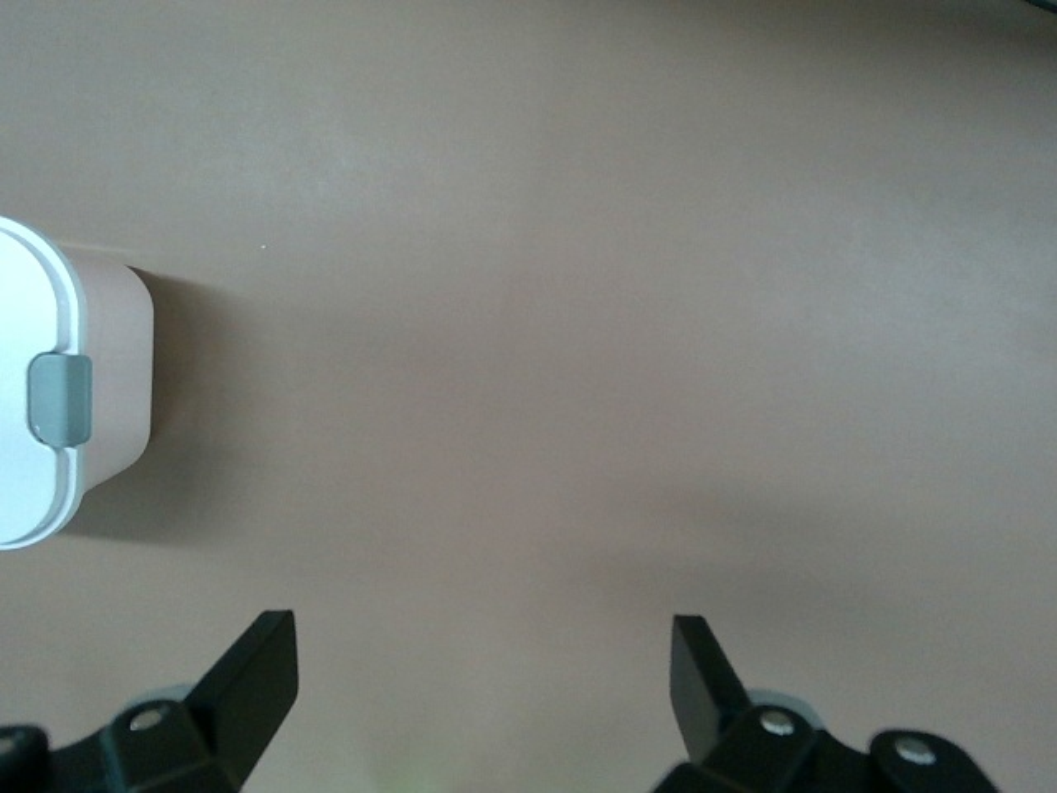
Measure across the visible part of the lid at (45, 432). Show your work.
Physical size ≈ 21.3 cm
Opposite edges: (45, 240), (45, 536)
Apparent size = 536 − 240 = 296 px
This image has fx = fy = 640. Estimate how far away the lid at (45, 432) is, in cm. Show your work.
Depth = focal length × physical size ÷ apparent size = 640 × 21.3 ÷ 296 = 46.1 cm
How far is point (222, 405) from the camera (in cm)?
59.3
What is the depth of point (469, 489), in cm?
60.6
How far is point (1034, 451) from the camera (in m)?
0.600
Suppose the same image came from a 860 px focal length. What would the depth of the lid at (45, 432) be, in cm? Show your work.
Depth = focal length × physical size ÷ apparent size = 860 × 21.3 ÷ 296 = 61.9 cm
